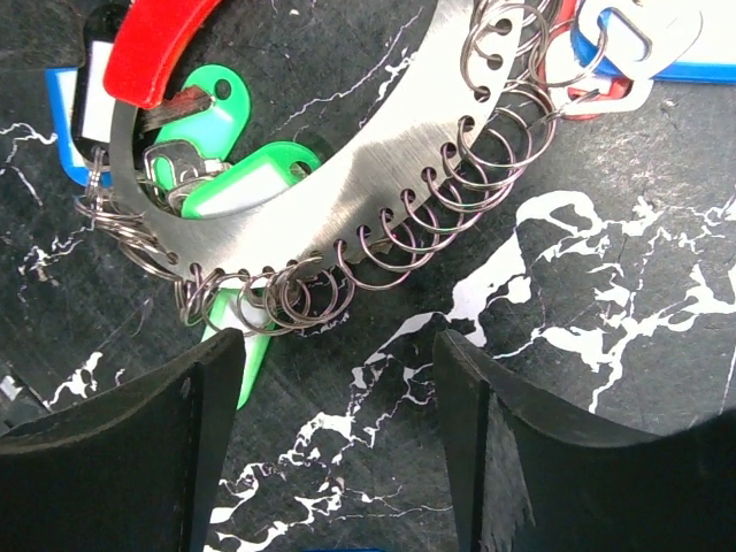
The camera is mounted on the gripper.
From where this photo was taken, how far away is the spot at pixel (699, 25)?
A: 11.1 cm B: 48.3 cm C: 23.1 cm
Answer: A
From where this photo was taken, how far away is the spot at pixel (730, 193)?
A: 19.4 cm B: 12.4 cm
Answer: B
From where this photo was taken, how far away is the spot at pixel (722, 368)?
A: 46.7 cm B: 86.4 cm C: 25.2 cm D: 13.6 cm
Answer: D
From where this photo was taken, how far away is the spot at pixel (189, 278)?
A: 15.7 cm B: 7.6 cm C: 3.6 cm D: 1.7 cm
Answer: A
